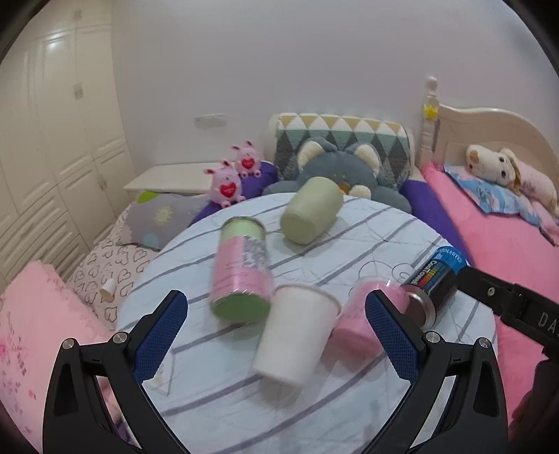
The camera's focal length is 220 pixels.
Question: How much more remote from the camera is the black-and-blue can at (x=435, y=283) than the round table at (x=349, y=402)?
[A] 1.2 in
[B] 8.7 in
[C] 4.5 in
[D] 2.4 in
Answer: A

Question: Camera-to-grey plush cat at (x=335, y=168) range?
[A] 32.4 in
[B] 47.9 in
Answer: A

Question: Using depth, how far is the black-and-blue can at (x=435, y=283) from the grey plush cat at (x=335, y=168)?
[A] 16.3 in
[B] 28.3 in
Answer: B

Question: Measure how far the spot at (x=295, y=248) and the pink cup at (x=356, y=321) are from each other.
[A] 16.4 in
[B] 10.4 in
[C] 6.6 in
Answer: C

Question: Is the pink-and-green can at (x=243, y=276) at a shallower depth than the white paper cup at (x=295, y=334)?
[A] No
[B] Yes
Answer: A

